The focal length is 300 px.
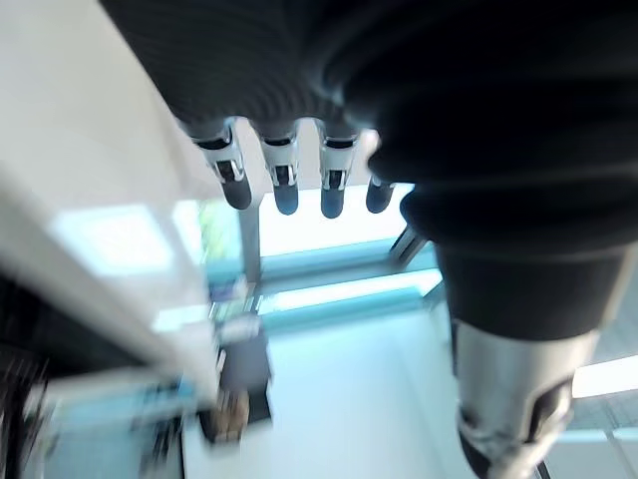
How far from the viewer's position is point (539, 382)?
11.8cm

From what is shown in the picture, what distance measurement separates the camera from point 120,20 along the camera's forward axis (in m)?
0.065

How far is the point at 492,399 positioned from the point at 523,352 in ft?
0.127

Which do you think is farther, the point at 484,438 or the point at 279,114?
the point at 484,438

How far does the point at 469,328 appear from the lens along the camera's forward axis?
0.119 meters

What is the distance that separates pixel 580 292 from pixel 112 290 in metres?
0.308

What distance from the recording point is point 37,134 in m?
0.171

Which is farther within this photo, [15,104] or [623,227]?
[15,104]

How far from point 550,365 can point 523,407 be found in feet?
0.102

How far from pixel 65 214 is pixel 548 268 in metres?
0.252

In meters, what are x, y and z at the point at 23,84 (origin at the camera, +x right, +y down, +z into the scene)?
(-0.166, -0.089, 0.161)

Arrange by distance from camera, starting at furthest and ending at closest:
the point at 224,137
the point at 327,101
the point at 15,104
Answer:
the point at 15,104 → the point at 224,137 → the point at 327,101

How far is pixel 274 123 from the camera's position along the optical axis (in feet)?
0.303

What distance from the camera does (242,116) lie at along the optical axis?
0.091 meters

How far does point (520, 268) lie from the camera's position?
0.276 ft

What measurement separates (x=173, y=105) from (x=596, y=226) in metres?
0.109

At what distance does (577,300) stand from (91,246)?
27.9 cm

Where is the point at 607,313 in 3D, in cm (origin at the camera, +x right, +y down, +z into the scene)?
(8.6, 2.0, 9.3)

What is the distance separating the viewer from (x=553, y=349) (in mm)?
105

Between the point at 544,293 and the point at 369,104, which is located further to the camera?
the point at 544,293

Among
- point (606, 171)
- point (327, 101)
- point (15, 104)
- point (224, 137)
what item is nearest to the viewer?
point (606, 171)

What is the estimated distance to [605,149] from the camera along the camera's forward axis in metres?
0.054

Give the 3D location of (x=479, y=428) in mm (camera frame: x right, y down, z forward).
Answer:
(77, 91, 153)
